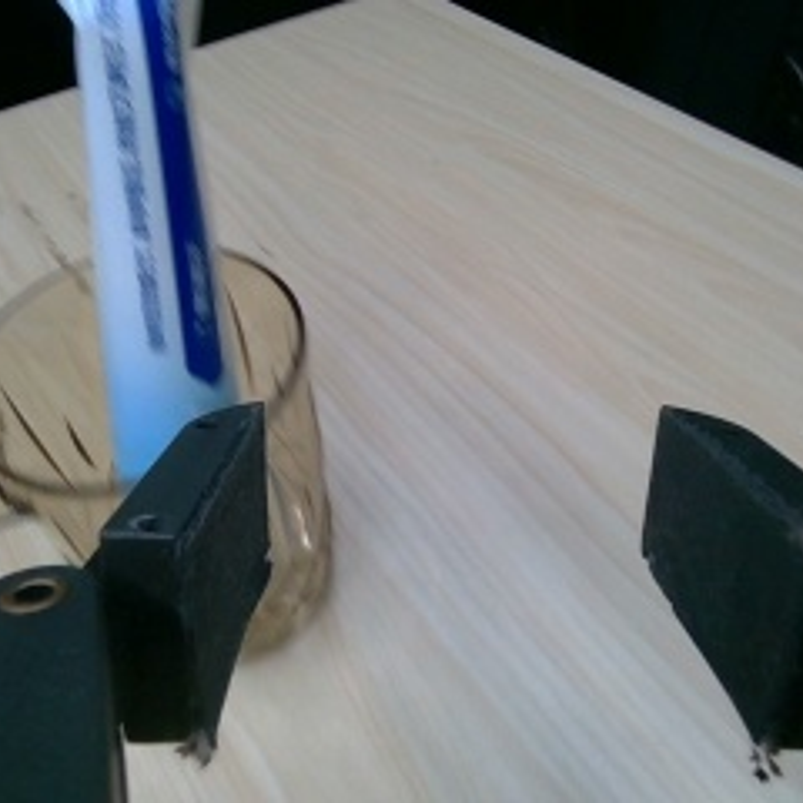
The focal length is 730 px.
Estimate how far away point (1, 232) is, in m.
0.360
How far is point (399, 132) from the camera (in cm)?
41.0
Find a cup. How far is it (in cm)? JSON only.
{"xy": [45, 409], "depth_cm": 18.5}
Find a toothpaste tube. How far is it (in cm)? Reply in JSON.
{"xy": [168, 373], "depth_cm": 15.4}
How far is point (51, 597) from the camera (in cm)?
6.6
